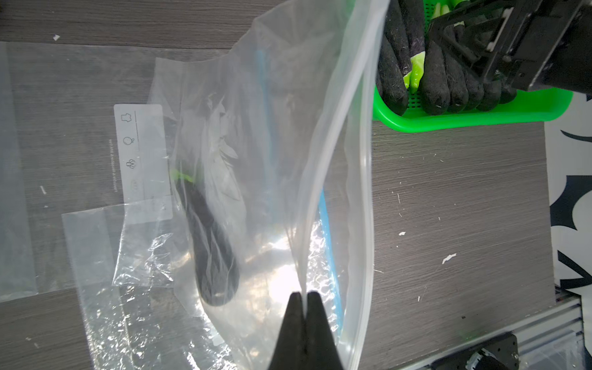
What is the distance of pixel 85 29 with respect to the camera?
267mm

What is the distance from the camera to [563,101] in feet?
1.092

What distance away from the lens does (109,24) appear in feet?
0.894

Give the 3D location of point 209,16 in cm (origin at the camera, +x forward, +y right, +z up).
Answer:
(30.0, -11.7, 21.2)

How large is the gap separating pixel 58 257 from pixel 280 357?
0.332m

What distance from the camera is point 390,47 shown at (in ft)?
1.062

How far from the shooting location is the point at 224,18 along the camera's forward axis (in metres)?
0.305

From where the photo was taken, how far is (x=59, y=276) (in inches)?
10.37

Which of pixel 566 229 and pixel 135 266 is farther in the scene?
pixel 566 229

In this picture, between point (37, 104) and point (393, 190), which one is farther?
point (393, 190)

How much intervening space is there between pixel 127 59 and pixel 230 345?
36.9cm

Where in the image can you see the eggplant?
(213,250)

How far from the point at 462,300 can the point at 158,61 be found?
1.996ft

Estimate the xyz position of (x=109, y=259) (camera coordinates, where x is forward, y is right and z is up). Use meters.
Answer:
(0.276, -0.223, -0.084)

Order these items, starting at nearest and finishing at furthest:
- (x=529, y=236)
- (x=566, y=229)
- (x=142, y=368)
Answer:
1. (x=142, y=368)
2. (x=529, y=236)
3. (x=566, y=229)

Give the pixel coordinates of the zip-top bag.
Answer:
(285, 143)

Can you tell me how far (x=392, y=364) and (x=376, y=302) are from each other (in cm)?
10.7

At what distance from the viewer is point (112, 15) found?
0.273 m

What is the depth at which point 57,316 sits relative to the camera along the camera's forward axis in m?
0.265
